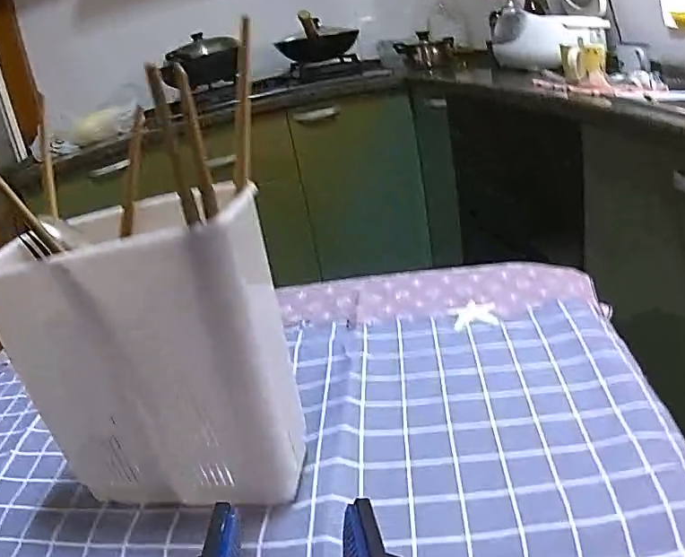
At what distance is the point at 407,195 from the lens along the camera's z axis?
1.857 meters

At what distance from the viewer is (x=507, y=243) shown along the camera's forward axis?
53.03 inches

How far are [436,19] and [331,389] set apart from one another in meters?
2.114

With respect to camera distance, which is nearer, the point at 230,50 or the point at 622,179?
the point at 622,179

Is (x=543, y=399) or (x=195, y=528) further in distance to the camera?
(x=543, y=399)

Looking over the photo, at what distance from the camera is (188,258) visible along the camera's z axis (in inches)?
8.16

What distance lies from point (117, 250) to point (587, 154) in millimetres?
907

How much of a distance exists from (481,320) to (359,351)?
99 millimetres

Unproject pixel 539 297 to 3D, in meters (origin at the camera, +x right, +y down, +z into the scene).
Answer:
(0.162, 0.011, 0.437)

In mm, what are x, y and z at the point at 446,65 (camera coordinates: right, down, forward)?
(373, -765, 1839)

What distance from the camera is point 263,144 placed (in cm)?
167.8

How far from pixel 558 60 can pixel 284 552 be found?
56.39 inches

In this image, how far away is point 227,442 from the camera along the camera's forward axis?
253 mm

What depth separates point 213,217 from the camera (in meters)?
0.208

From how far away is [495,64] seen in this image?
1644 millimetres

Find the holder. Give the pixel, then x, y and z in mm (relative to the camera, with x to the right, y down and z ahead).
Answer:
(144, 369), at (-89, 40, 236)

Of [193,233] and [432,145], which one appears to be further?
[432,145]

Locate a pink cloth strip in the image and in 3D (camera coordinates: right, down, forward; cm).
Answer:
[465, 292], at (10.4, 1.0, 46.3)

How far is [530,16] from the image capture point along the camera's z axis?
1.313 m
